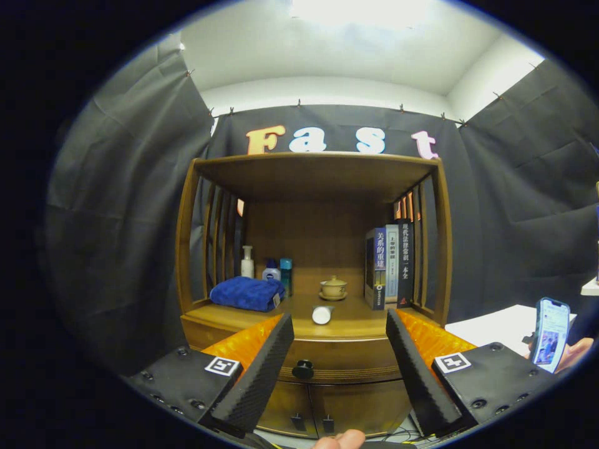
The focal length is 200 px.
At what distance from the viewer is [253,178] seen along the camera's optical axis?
574 mm

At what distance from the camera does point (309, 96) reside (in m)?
1.21

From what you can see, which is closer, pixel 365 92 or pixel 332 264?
pixel 332 264

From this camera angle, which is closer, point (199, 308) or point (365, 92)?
point (199, 308)

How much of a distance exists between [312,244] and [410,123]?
109.4 centimetres

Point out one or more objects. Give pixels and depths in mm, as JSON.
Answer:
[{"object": "drawer", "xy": [335, 360], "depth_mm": 343}, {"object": "lidded teacup", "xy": [333, 287], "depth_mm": 667}, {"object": "small white cylinder", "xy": [322, 314], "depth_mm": 453}, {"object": "wooden cabinet", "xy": [310, 262], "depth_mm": 785}, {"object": "folded blue towel", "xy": [248, 293], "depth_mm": 543}]

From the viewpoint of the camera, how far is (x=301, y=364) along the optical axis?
1.150ft

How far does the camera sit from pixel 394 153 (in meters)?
0.99

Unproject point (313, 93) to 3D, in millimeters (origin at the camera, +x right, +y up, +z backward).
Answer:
(39, 1138, -1216)

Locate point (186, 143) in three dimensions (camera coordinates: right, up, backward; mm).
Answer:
(-669, 510, -912)

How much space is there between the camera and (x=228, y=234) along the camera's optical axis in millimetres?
720

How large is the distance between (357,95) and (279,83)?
0.68 metres

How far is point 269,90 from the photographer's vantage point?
1273 millimetres

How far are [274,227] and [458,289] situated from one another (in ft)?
3.48

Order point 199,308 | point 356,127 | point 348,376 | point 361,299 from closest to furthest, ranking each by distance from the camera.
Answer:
point 348,376
point 199,308
point 361,299
point 356,127

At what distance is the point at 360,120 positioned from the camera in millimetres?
1061

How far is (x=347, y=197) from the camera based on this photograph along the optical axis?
70.6 cm

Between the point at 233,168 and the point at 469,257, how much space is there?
123.5 cm
